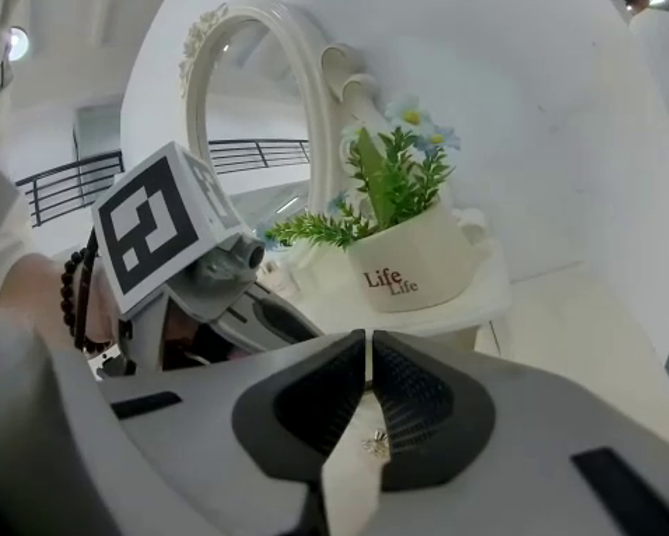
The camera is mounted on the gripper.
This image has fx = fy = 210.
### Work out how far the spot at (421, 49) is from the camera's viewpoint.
16.7cm

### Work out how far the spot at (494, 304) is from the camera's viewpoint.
13.3cm

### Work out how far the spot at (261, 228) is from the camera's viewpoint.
23.2cm

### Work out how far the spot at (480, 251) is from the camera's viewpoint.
19.5cm

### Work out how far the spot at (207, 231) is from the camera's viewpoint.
9.0cm

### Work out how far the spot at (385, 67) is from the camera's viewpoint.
20.3cm

